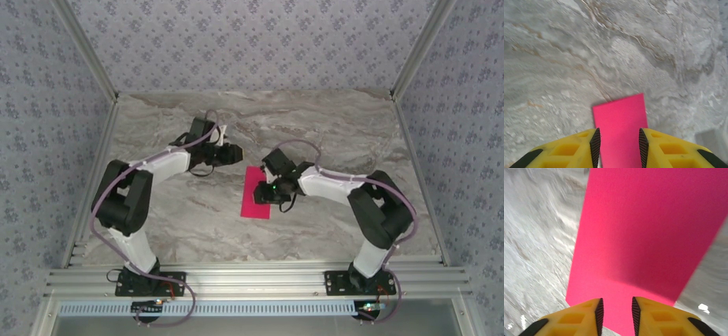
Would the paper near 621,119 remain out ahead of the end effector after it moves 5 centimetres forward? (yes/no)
yes
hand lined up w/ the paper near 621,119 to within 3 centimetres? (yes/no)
no
